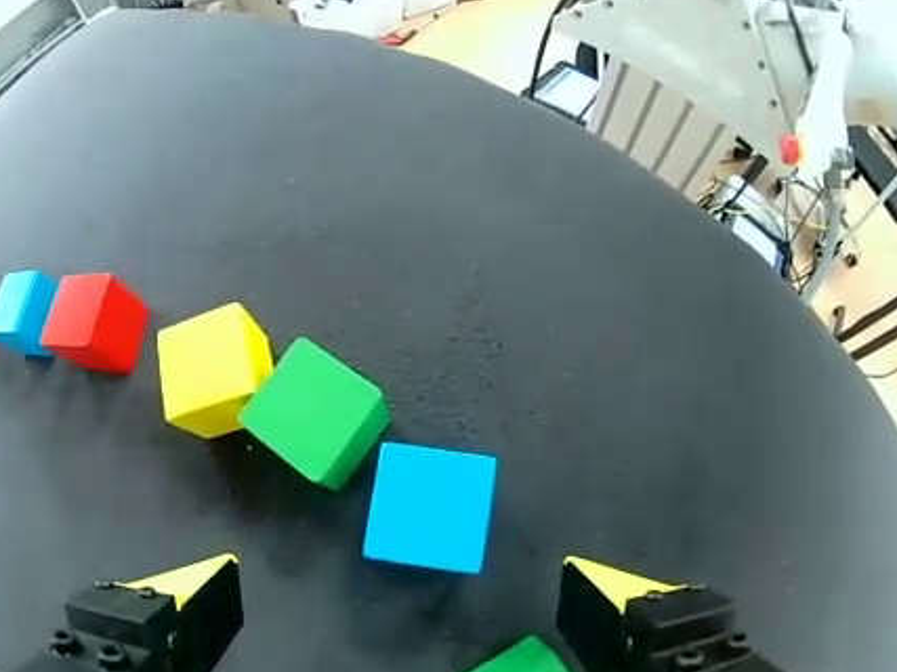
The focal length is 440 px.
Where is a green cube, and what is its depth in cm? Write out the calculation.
Pixel: (320, 414)
Opposite edges: (284, 458), (352, 370)
Span in pixels = sqrt((352 - 284)^2 + (458 - 370)^2) = 111 px
Real span ≈ 3.0 cm
Distance from the camera = focal length * real span / span in pixels = 440 * 3.0 / 111 = 11.9 cm
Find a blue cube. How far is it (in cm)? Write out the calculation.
Pixel: (431, 492)
Opposite edges: (373, 498), (489, 516)
Span in pixels = sqrt((489 - 373)^2 + (516 - 498)^2) = 117 px
Real span ≈ 3.0 cm
Distance from the camera = focal length * real span / span in pixels = 440 * 3.0 / 117 = 11.3 cm
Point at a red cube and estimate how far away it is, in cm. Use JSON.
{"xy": [95, 324], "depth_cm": 12.8}
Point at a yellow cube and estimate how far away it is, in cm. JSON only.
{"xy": [217, 362], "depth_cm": 12.0}
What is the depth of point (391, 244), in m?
0.164
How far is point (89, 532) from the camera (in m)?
0.138
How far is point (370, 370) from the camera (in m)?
0.150
